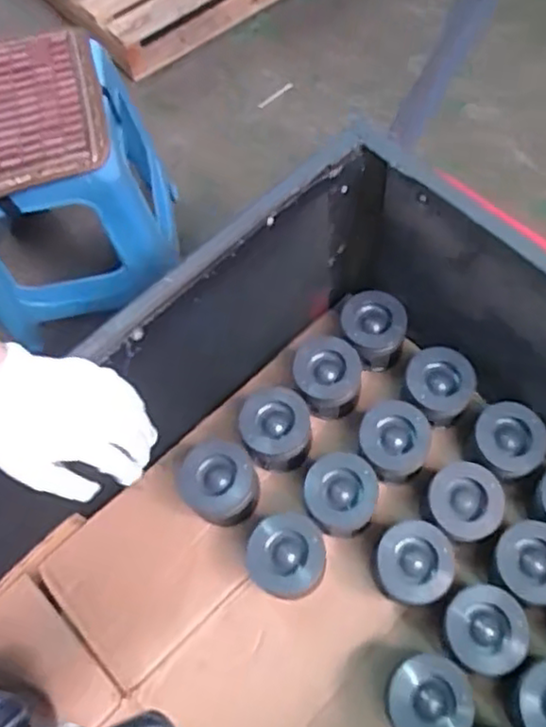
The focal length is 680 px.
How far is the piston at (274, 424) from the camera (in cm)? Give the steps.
Opposite edges: (275, 387), (275, 471)
Actual span ≈ 10.5 cm
Span in pixels = 471 - 387 = 84 px
Depth = focal length × actual span / span in pixels = 680 × 10.5 / 84 = 85.0 cm
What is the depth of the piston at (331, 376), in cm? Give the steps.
Opposite edges: (323, 334), (323, 417)
Actual span ≈ 10.9 cm
Span in pixels = 417 - 334 = 83 px
Depth = focal length × actual span / span in pixels = 680 × 10.9 / 83 = 89.3 cm
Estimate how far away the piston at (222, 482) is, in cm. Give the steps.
Opposite edges: (217, 439), (217, 525)
Actual span ≈ 10.5 cm
Span in pixels = 525 - 439 = 86 px
Depth = focal length × actual span / span in pixels = 680 × 10.5 / 86 = 83.0 cm
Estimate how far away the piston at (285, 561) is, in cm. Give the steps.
Opposite edges: (286, 512), (286, 600)
Actual span ≈ 10.2 cm
Span in pixels = 600 - 512 = 88 px
Depth = focal length × actual span / span in pixels = 680 × 10.2 / 88 = 78.8 cm
